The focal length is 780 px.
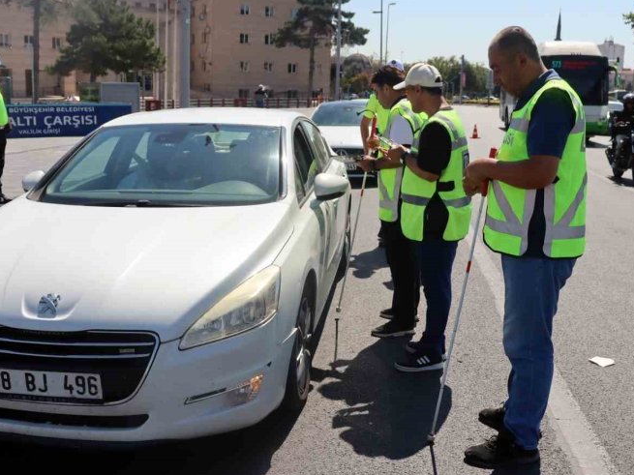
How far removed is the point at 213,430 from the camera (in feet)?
11.0

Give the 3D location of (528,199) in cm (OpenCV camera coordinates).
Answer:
(90, -16, 334)

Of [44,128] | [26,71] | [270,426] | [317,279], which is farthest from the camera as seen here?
[26,71]

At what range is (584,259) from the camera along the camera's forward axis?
26.6ft

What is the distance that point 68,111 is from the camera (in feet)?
77.8

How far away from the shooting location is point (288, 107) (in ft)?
224

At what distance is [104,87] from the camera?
27.9 m

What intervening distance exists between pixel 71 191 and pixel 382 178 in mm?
2265

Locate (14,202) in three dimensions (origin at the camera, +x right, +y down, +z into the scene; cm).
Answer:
(-180, -21, 460)

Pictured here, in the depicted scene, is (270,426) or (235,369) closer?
(235,369)

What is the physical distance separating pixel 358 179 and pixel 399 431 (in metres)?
9.82

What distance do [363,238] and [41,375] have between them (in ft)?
20.7

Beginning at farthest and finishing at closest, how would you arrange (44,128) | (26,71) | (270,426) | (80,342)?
(26,71) → (44,128) → (270,426) → (80,342)

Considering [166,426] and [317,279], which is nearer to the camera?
[166,426]

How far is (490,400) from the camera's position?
14.2 ft

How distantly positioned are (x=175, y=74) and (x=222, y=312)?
7241 cm

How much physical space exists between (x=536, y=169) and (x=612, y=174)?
48.9 ft

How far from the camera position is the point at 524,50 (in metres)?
3.34

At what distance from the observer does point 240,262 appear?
355 cm

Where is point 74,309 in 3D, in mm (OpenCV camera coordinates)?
(-999, 295, 3187)

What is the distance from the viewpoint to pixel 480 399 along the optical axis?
434 cm

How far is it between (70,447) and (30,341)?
0.47 metres

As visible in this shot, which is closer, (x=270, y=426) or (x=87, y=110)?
(x=270, y=426)
